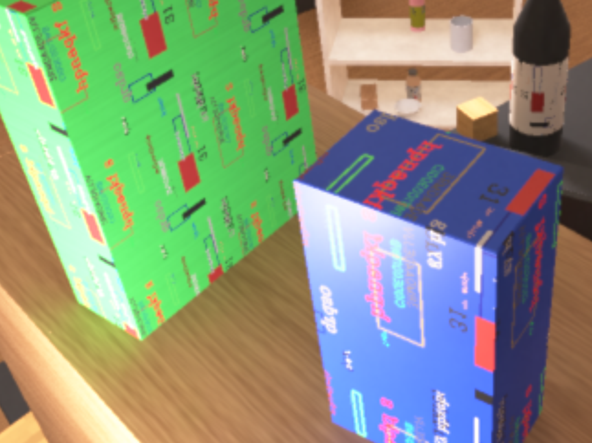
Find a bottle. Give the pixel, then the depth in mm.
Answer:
(539,61), 1085 mm

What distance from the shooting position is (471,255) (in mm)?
328

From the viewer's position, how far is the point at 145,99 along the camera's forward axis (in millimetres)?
477

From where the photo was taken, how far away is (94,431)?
0.600 metres

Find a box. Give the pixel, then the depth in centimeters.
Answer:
[433,291], 35.5 centimeters

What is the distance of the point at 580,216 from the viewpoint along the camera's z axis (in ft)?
2.790

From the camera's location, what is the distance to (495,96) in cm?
286.4

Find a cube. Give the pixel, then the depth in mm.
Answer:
(477,119), 1204 mm

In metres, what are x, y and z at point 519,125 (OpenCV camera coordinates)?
(0.310, -0.134, 1.164)

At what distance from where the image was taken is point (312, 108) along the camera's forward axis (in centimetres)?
72.4

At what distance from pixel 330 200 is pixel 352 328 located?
77 mm

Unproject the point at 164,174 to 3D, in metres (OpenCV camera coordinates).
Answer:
(-0.074, -0.027, 0.507)

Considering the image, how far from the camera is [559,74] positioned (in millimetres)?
1101

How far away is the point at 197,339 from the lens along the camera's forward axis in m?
0.539
